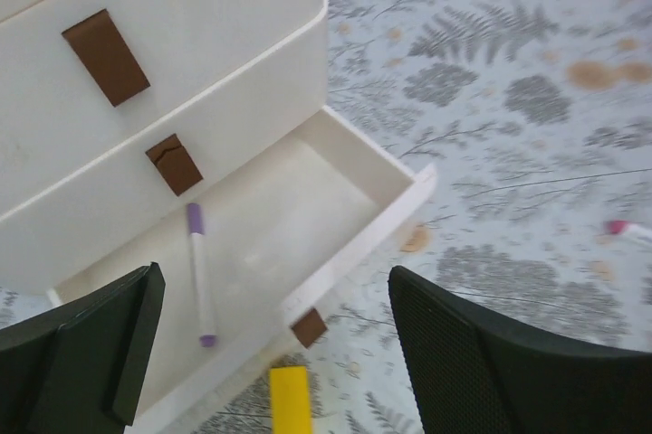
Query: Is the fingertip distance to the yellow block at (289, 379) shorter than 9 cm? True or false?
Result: false
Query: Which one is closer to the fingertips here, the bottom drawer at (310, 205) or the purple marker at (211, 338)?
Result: the purple marker
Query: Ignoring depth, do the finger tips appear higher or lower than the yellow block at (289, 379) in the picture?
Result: higher
